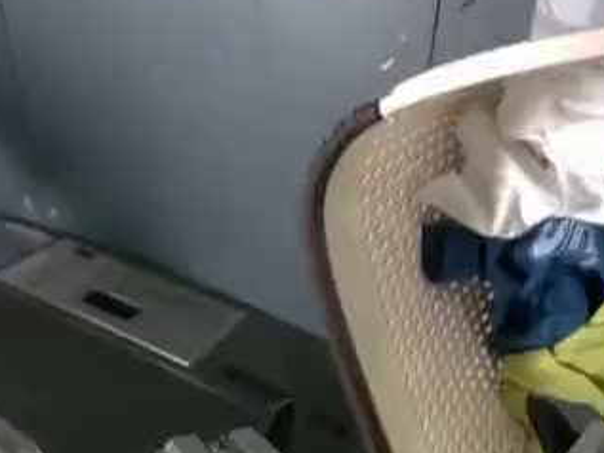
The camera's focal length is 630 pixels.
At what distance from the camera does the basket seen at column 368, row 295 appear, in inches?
The depth is 16.1 inches.

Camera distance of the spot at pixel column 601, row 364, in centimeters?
About 44.4 centimeters.

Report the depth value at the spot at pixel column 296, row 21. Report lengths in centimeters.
Somewhere near 55.8 centimeters.

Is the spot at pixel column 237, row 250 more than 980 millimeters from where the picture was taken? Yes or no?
no

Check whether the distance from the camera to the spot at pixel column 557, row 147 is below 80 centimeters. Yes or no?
yes

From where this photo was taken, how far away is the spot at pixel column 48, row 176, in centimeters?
Approximately 80.2 centimeters.

